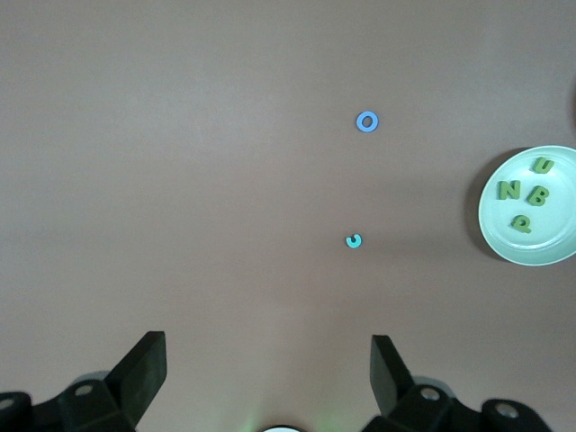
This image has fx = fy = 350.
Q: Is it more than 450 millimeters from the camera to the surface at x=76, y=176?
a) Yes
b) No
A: a
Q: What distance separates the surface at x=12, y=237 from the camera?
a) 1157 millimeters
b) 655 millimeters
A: b
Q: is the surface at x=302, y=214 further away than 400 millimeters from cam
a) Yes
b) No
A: a
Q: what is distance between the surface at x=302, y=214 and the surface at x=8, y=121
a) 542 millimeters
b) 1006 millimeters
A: a
